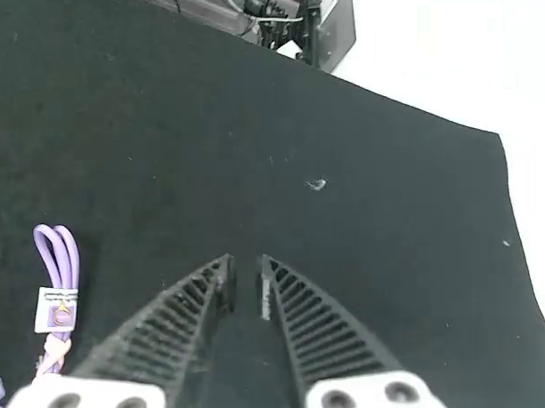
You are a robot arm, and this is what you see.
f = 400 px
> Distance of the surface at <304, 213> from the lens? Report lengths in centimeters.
40.1 centimeters.
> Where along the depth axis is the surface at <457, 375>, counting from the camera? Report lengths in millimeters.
397 millimeters.
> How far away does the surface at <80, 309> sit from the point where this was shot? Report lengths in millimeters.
300 millimeters.
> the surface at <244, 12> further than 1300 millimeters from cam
Yes.
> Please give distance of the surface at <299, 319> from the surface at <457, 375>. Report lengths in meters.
0.370 meters.
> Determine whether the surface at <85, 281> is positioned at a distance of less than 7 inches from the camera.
No.
